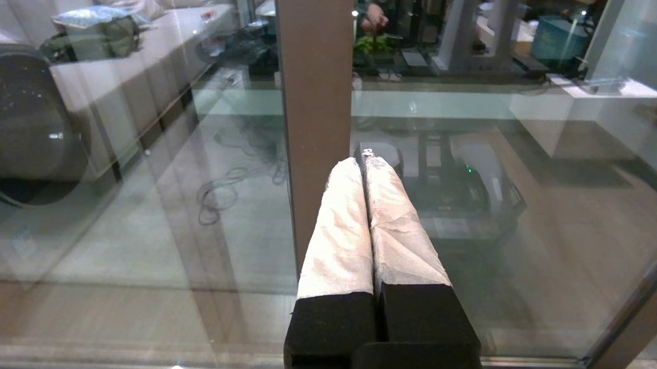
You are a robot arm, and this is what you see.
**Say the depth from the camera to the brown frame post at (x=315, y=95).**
39.8 centimeters.

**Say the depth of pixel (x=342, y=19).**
35.2 centimeters.

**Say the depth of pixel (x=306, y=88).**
39.4 centimeters.

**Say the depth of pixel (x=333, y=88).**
39.5 centimeters.

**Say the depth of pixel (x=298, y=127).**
42.1 centimeters.

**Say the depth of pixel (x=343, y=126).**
42.2 centimeters.

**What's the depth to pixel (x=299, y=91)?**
39.5 centimeters.

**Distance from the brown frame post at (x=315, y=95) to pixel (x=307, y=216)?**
17.9 centimeters.

